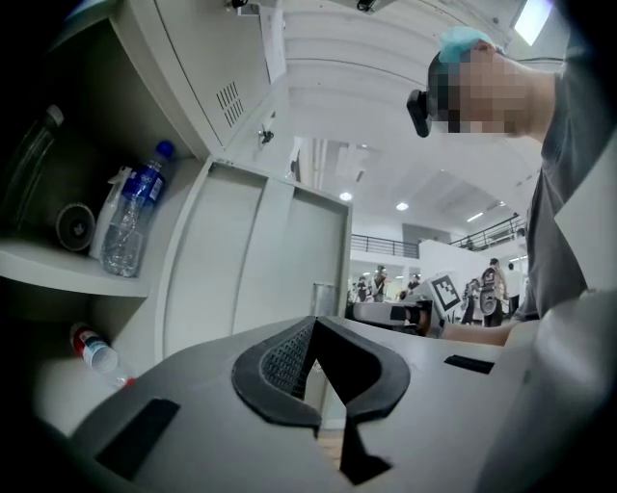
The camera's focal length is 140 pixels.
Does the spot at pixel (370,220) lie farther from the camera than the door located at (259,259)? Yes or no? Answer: Yes
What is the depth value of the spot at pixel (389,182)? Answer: 400.9 centimeters
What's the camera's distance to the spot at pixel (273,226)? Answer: 19.9 centimeters
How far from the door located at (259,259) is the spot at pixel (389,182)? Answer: 497.0 centimeters
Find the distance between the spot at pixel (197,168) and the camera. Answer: 18.4 centimeters
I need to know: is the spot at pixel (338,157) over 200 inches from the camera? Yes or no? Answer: No
